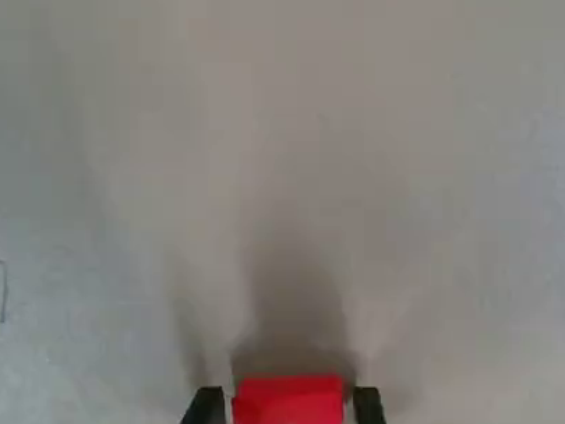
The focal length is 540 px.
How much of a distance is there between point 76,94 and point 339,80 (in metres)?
0.074

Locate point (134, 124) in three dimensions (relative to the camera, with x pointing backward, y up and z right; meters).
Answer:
(-0.156, 0.025, -0.042)

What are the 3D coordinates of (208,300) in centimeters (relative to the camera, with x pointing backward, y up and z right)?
(-16.2, -2.6, -2.2)

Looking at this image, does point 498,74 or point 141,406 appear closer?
point 498,74

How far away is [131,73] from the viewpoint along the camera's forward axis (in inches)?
6.07

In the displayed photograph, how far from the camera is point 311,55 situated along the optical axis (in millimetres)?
148

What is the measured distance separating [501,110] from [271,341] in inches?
3.68

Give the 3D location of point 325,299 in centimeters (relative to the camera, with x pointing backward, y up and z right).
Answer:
(-15.8, -2.6, 1.3)

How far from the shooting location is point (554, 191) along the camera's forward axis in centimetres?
14.6

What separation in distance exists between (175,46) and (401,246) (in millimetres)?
84

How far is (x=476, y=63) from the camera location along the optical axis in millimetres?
143

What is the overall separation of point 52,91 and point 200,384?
9.6 cm

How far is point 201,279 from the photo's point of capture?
0.530 ft

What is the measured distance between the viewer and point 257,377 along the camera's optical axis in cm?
16.4

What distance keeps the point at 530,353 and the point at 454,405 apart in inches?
1.09

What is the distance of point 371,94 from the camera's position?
148mm

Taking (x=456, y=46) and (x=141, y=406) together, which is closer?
(x=456, y=46)

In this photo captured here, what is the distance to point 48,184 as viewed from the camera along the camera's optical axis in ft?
0.532

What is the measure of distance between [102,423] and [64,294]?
4.3 centimetres

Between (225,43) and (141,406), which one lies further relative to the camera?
(141,406)

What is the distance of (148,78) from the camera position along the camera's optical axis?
154 millimetres
